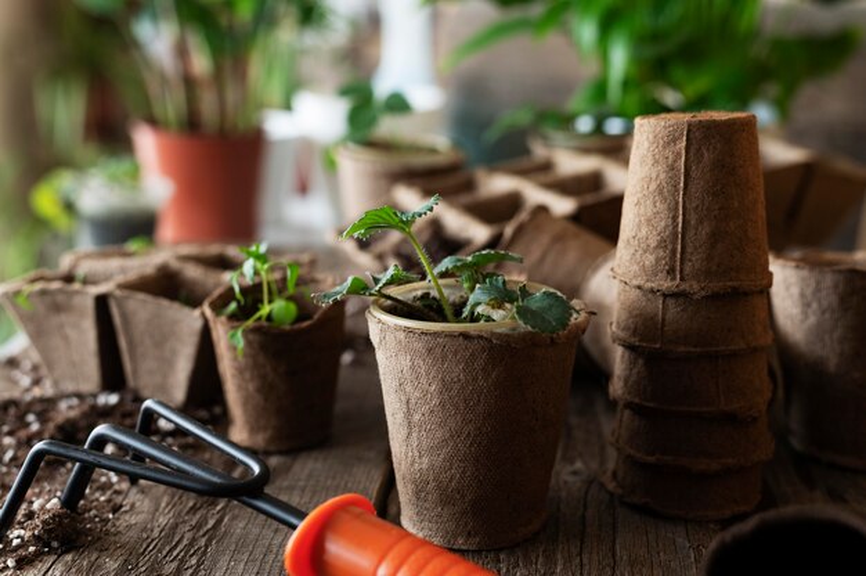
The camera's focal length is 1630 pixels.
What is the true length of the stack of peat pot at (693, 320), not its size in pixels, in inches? 6 in
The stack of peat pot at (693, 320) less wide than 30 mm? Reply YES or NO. NO
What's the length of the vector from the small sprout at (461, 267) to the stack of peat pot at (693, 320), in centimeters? 9 cm
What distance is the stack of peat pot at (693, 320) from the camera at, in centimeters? 64 cm
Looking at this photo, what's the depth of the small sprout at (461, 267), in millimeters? 632 mm
